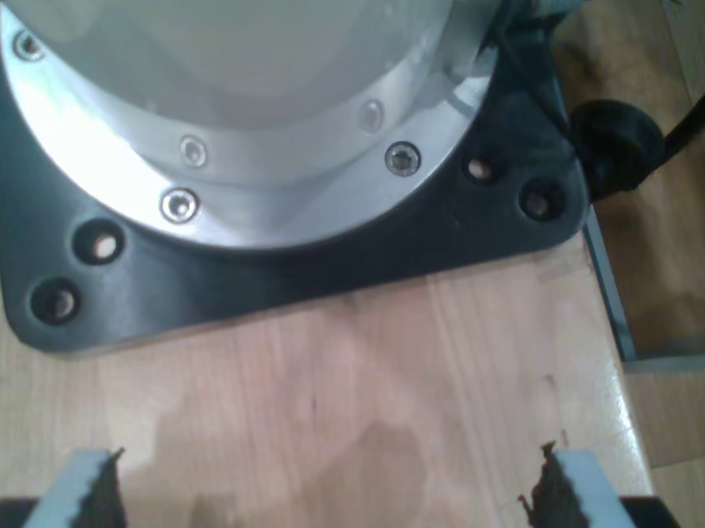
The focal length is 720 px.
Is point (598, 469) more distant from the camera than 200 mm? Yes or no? no
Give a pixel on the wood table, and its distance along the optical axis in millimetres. (347, 386), 188 mm
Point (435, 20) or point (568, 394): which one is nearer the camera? Looks like point (435, 20).
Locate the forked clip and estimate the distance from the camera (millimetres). I can't see the forked clip here.
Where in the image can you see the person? There isn't a person in this view.
